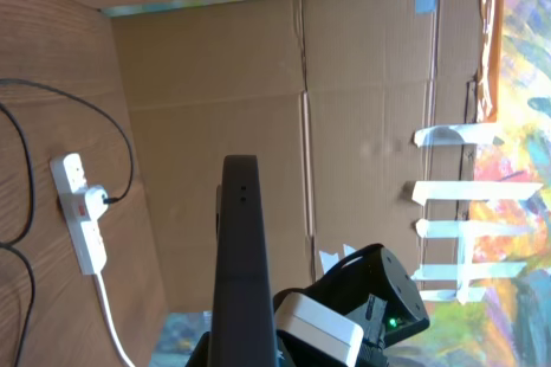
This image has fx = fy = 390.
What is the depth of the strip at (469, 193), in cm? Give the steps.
Actual size ≈ 32.5 cm
Edges: (413, 193), (533, 193)
Apparent size = 533 - 413 = 120 px
Distance = focal length · actual size / apparent size = 390 · 32.5 / 120 = 105.6 cm
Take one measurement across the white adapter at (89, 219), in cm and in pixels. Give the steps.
Actual size ≈ 20.4 cm
Edges: (70, 155), (103, 264)
Apparent size = √((103 - 70)² + (264 - 155)²) = 114 px
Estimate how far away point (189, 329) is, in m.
1.206
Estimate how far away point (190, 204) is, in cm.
105.5
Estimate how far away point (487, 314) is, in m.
1.143
